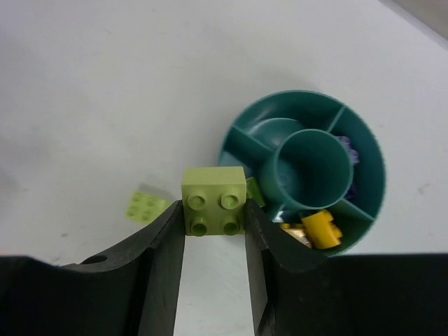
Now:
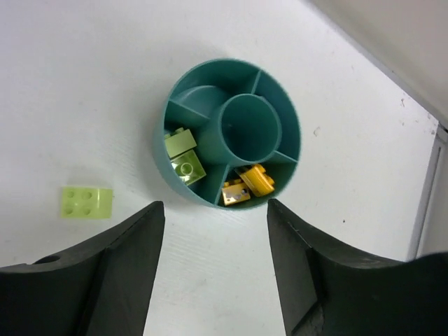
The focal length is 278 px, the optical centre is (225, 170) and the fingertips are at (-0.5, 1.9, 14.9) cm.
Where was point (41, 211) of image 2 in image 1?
[112, 208]
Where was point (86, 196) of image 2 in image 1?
[149, 204]
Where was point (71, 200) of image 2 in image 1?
[135, 204]
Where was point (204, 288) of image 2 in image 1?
[242, 333]
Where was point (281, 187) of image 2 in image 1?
[349, 245]
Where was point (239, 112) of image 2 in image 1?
[307, 149]
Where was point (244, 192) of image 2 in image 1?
[305, 240]
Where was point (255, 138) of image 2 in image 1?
[325, 182]
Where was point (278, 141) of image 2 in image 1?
[347, 189]
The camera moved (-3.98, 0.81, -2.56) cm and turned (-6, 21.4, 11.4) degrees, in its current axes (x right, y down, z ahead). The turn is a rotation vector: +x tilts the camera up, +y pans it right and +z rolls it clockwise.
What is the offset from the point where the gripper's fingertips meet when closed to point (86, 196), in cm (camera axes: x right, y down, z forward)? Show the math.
Match in image 1: (149, 204)
Lens distortion: small
Corrected for the turn = (149, 204) rotated by (6, -21.4, -11.4) degrees = (28, 207)
Disparity in x = 28 - 86 = -58 px
Pixels from centre = 28 - 225 = -197 px
Depth = (focal length × move right - pixels from centre × move ahead) / disparity = (278 × (-3.98) - (-197) × (-2.56)) / (-58) = (-1106.44 - 504.32) / (-58) = -1610.76 / (-58) = 27.8 cm
Right of the camera = (x - centre x) × depth / focal length = (86 - 225) × 27.8 / 278 = -13.9 cm
Down from the camera = (y - centre y) × depth / focal length = (196 - 170) × 27.8 / 278 = 2.6 cm
From the fingertips = (right, down, depth) - fingertips = (-13.9, 2.6, 27.8) - (-0.5, 1.9, 14.9) = (-13.4, 0.7, 12.9) cm
Between the fingers? no
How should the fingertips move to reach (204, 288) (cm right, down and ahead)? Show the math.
Match in image 1: (242, 333)
Lens distortion: small
Corrected for the turn = (242, 333) rotated by (6, -21.4, -11.4) degrees = (167, 304)
Disparity in x = 167 - 204 = -37 px
Pixels from centre = 167 - 225 = -58 px
Depth = (focal length × move right - pixels from centre × move ahead) / disparity = (278 × (-3.98) - (-58) × (-2.56)) / (-37) = (-1106.44 - 148.48) / (-37) = -1254.92 / (-37) = 33.9 cm
Right of the camera = (x - centre x) × depth / focal length = (204 - 225) × 33.9 / 278 = -2.6 cm
Down from the camera = (y - centre y) × depth / focal length = (288 - 170) × 33.9 / 278 = 14.4 cm
From the fingertips = (right, down, depth) - fingertips = (-2.6, 14.4, 33.9) - (-0.5, 1.9, 14.9) = (-2.1, 12.5, 19.0) cm
Between the fingers? no
